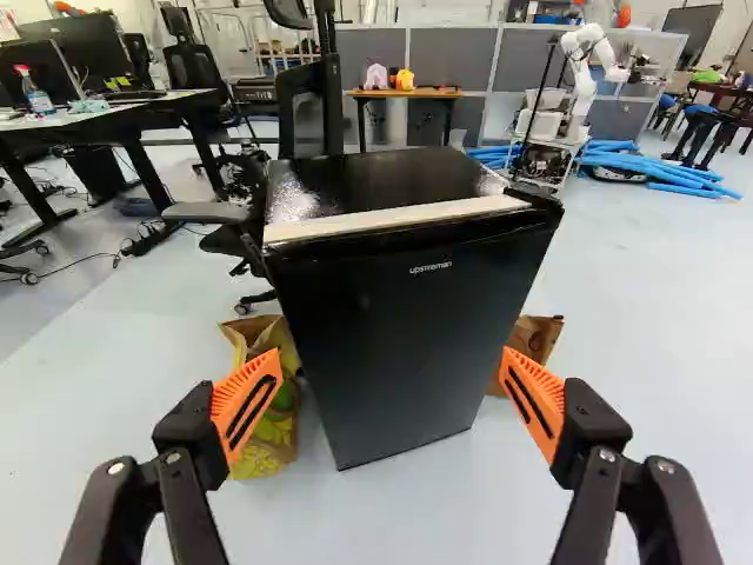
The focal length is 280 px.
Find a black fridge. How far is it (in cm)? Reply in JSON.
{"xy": [404, 258], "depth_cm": 41.2}
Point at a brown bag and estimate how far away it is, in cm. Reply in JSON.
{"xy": [534, 334], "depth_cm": 97.0}
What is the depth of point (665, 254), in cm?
179.0
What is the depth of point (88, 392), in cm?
107.6
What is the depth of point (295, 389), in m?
1.053
